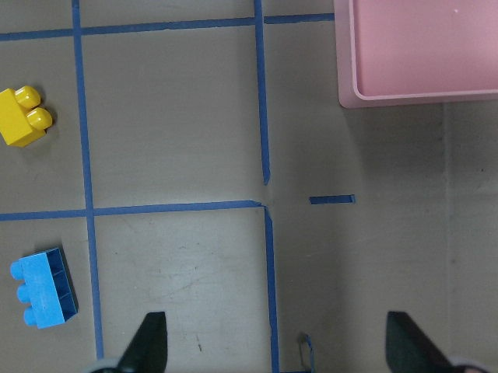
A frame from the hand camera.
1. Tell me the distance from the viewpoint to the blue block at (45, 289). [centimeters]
46.0 cm
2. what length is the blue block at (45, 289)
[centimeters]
9.4 cm
